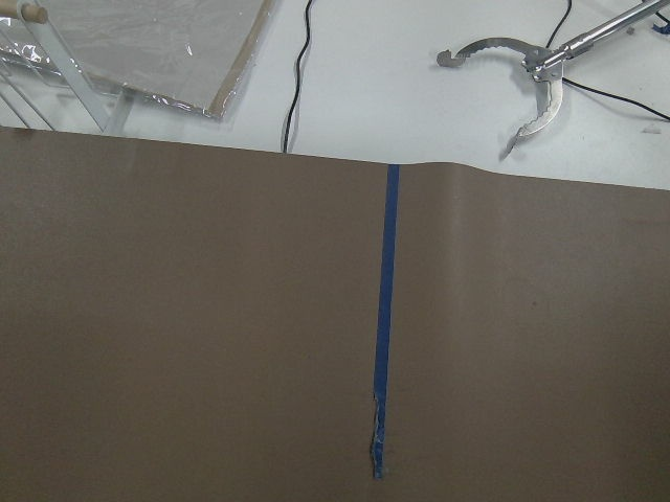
> Need to know the nearer one: the point at (612, 408) or the plastic sheet at (158, 43). Write null for anything that's not in the picture.
the point at (612, 408)
